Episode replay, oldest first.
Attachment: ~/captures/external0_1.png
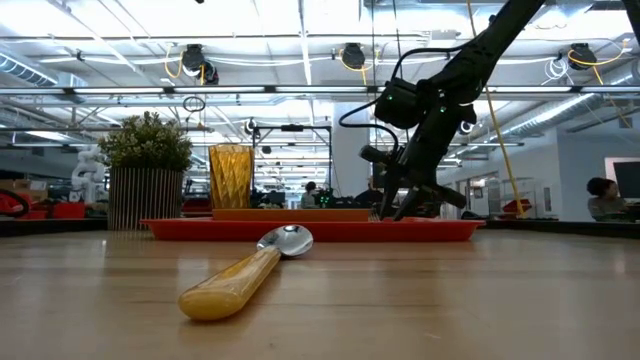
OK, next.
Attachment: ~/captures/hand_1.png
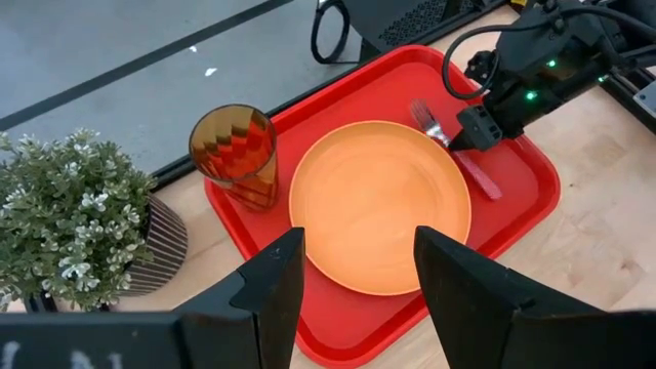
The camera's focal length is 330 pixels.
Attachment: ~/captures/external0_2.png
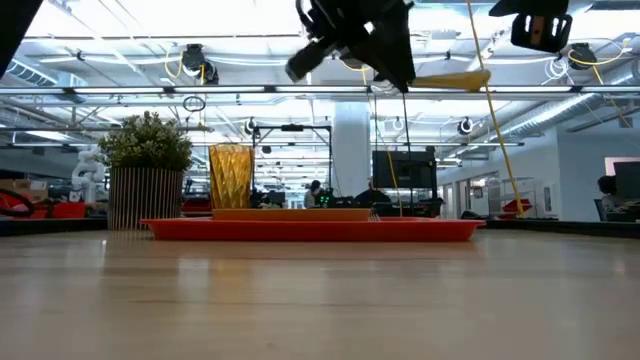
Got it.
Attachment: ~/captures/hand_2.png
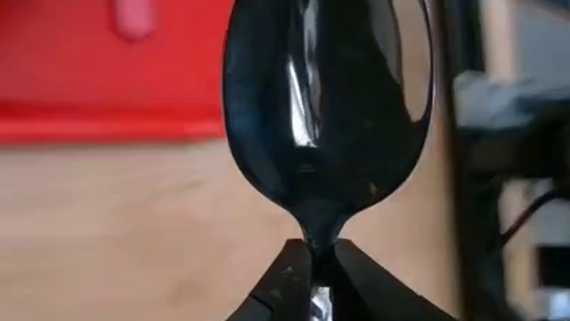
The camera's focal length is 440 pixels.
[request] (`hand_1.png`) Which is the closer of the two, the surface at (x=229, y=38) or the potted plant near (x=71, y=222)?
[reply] the potted plant near (x=71, y=222)
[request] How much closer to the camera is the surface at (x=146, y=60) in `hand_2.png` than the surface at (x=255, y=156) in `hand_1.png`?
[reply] 7.3 in
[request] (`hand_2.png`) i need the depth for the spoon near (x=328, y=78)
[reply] 3.8 in
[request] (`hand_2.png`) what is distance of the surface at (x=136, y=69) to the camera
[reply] 9.7 in
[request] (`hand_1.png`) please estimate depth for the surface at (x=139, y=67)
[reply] 60.3 in
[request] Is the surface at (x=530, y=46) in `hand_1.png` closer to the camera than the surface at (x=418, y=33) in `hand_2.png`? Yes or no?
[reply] no
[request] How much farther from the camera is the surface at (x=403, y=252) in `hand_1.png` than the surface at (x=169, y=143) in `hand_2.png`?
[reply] 7.8 in
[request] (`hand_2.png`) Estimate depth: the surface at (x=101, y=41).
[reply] 9.3 in
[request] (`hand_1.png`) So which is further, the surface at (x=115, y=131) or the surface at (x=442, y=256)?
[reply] the surface at (x=115, y=131)
